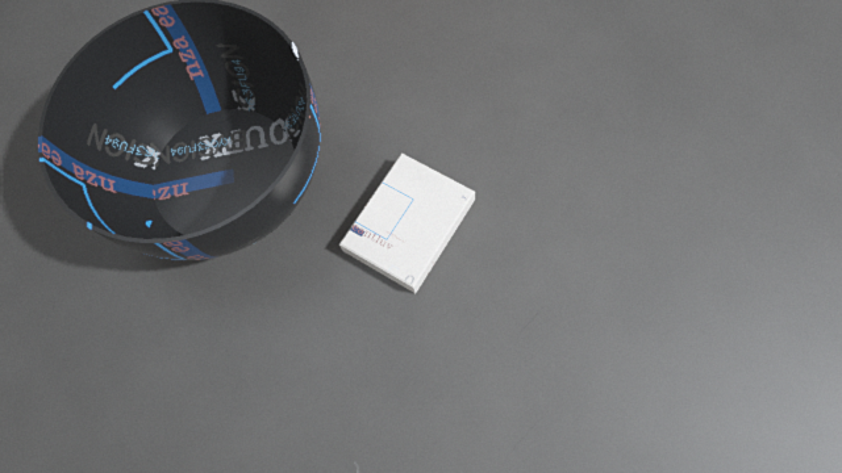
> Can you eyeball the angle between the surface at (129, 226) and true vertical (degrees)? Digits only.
26
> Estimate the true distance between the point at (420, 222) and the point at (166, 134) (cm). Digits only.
14.4
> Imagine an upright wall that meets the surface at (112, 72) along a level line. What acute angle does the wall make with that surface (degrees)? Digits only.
7
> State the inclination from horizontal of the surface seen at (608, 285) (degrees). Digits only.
0
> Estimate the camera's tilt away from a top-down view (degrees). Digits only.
20
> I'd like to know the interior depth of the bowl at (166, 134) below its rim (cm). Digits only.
6.0
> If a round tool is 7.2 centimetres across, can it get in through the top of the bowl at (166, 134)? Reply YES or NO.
YES
